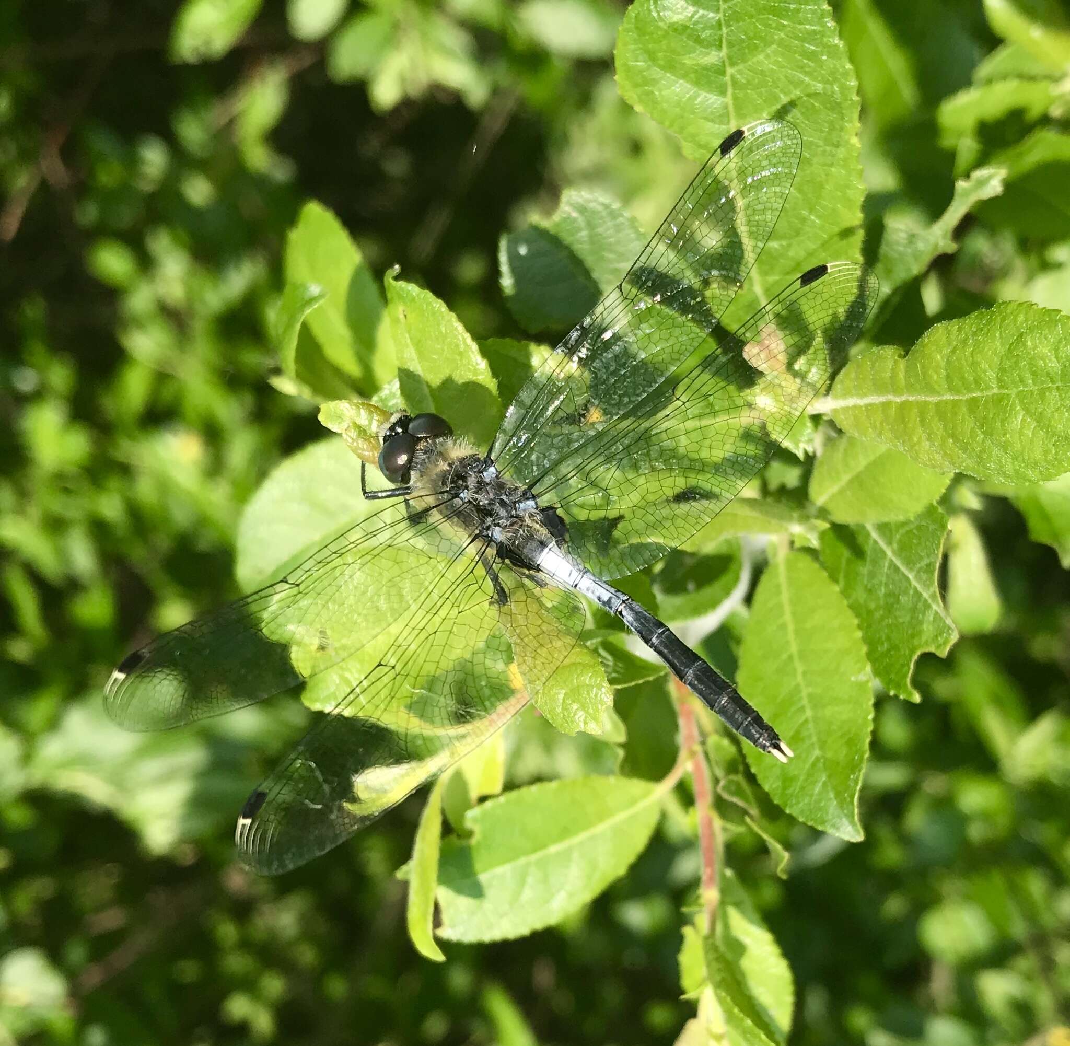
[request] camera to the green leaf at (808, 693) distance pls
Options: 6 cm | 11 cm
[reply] 11 cm
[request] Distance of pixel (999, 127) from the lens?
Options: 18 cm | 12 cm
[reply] 12 cm
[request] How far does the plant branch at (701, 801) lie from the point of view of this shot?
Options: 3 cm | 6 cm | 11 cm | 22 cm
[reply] 11 cm
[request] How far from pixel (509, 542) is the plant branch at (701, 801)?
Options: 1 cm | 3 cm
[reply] 3 cm
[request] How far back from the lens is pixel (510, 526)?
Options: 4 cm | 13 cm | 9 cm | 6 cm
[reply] 13 cm
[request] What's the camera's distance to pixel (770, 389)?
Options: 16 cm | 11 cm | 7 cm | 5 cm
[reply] 11 cm
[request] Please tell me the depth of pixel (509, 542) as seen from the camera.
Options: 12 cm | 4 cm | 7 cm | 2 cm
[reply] 12 cm
